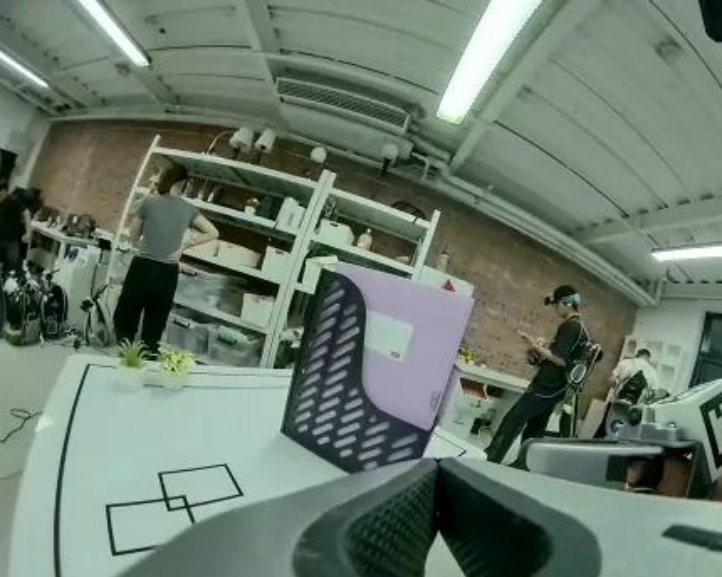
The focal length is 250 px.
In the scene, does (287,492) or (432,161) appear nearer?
(287,492)

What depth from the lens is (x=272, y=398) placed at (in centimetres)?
59.1

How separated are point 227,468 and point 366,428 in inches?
8.76

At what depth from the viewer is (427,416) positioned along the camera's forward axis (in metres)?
0.337

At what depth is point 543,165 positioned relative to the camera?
2084 mm

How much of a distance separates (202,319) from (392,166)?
8.167 ft

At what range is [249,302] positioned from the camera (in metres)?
2.203

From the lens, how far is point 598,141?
1418 mm

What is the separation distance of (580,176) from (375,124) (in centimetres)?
208.1

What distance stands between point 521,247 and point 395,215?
1836 millimetres

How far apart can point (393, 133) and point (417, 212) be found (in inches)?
33.81

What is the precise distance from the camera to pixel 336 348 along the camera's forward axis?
416 mm

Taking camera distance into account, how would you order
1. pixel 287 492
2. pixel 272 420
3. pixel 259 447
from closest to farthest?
1. pixel 287 492
2. pixel 259 447
3. pixel 272 420

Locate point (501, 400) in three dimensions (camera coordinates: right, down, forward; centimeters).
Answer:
(154.7, 125.3, 237.2)

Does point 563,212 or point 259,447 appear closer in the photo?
point 259,447

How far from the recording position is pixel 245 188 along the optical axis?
297.1cm

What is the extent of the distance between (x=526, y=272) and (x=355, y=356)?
324.6 cm

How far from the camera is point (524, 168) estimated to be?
7.531ft

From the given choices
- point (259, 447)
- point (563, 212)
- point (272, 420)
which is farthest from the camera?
point (563, 212)

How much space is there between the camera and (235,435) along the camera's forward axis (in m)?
0.407

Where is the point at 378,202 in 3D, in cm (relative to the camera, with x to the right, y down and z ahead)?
(17.7, -99.8, 294.9)

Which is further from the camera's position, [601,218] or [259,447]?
[601,218]

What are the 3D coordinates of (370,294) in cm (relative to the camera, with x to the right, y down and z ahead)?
(1.4, 0.9, 41.6)
